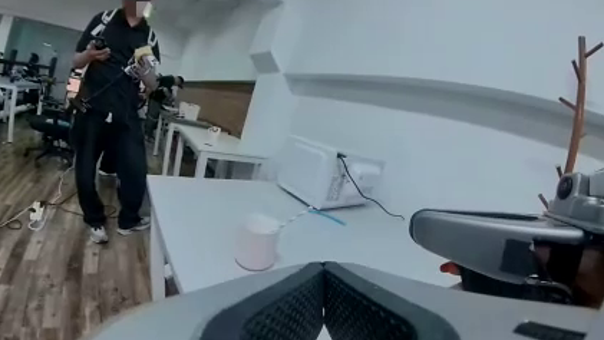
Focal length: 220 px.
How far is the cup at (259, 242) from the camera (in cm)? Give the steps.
Real size ~ 7.8 cm
Endpoints: (236, 238), (276, 245)
Size in the image = sqrt((276 - 236)**2 + (245 - 238)**2) = 41 px
Depth = focal length * real size / size in the image = 220 * 7.8 / 41 = 41.9 cm
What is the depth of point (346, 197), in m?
0.913
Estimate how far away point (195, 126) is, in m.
2.366
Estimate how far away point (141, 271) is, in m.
0.977
